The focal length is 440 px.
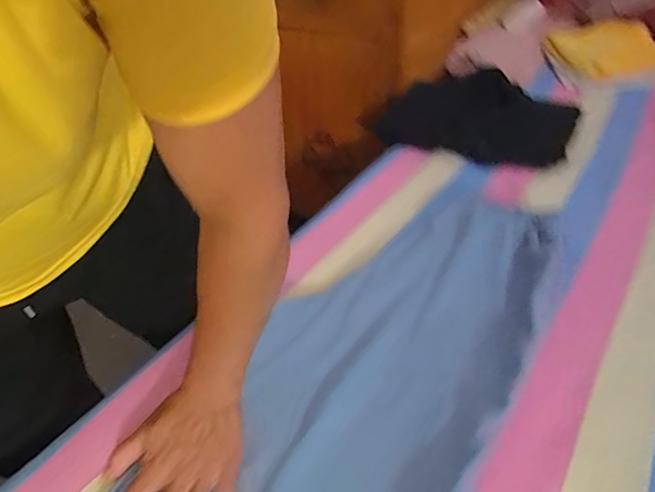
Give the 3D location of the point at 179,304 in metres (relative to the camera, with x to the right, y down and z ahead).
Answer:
(-0.173, 0.069, 0.515)

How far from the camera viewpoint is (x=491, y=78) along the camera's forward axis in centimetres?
86.1

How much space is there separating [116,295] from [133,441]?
195 mm

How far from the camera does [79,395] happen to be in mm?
518

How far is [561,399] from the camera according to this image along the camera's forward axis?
1.487 feet

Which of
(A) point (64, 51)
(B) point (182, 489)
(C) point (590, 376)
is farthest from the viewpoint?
(C) point (590, 376)

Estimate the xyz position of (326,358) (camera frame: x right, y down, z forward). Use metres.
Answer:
(-0.002, 0.142, 0.567)

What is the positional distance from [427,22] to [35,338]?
0.83 m

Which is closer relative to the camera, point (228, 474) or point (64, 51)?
point (64, 51)

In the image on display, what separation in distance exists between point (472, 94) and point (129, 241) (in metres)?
0.74

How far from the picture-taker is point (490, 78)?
86.2cm

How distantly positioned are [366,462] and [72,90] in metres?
0.42

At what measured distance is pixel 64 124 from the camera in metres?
0.20

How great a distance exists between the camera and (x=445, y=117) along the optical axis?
997 mm

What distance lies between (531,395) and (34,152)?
0.48m

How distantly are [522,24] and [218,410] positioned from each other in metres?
1.00

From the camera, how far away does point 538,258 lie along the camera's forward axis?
51.6 centimetres

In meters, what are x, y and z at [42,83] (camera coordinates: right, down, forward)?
(-0.118, -0.067, 0.178)

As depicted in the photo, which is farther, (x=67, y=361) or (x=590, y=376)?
(x=67, y=361)

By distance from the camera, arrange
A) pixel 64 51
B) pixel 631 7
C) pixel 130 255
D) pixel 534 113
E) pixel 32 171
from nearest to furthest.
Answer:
pixel 64 51 < pixel 32 171 < pixel 130 255 < pixel 534 113 < pixel 631 7

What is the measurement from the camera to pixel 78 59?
183 mm

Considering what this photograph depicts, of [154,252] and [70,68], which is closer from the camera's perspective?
[70,68]

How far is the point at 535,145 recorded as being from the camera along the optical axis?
2.896 ft
